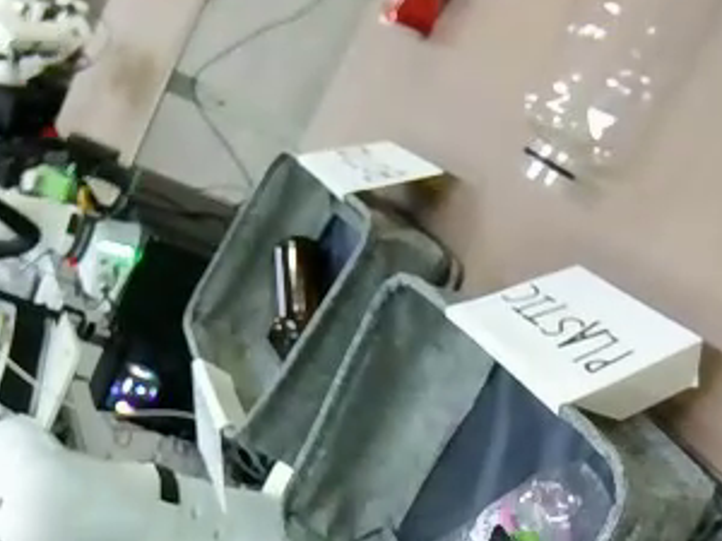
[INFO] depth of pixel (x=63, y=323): 194.9 cm
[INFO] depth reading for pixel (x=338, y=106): 101.5 cm
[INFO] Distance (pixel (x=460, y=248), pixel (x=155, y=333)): 140.0 cm
